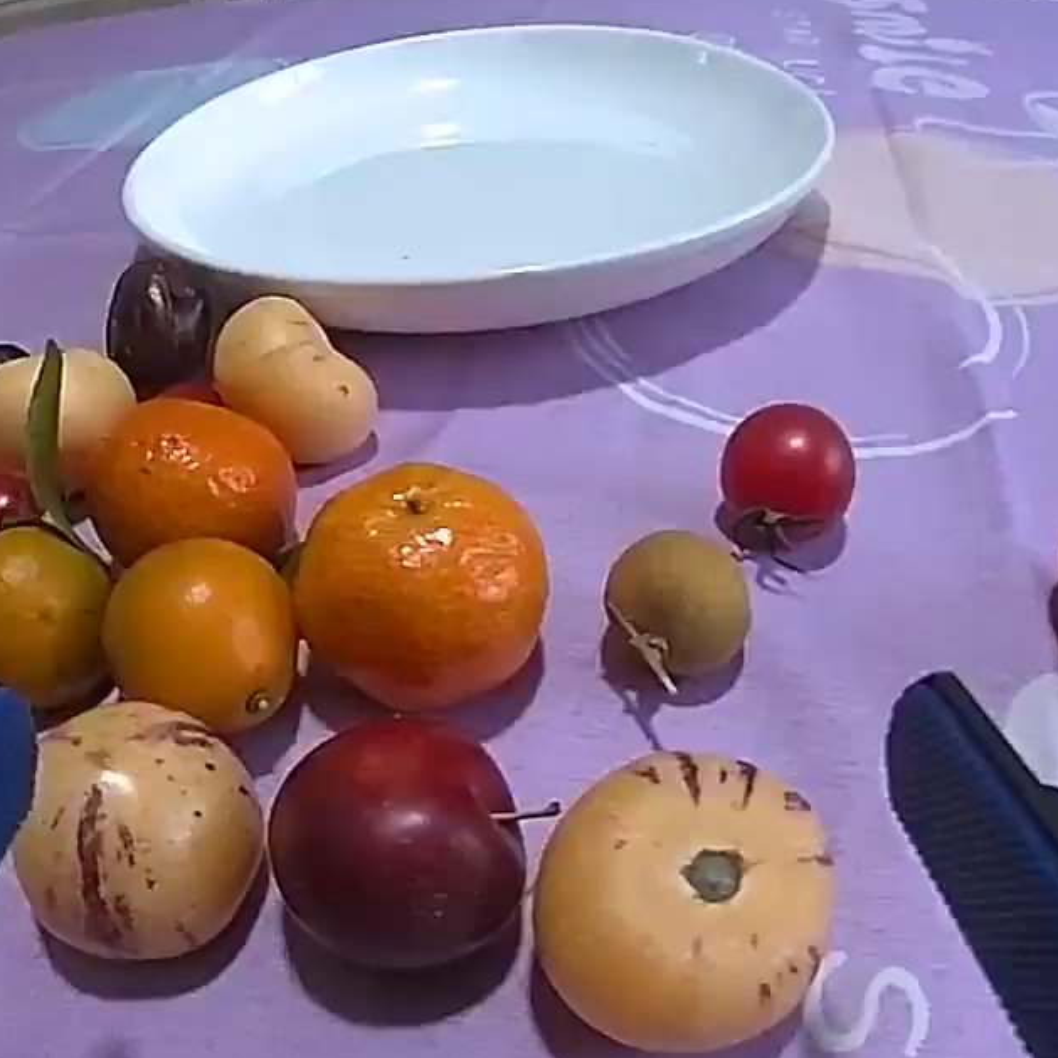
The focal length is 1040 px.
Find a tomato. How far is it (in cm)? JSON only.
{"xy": [788, 470], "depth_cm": 21.2}
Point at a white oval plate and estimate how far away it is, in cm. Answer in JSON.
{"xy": [488, 174], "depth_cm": 40.0}
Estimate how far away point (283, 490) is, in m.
0.221
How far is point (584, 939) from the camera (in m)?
0.126
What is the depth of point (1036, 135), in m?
0.419
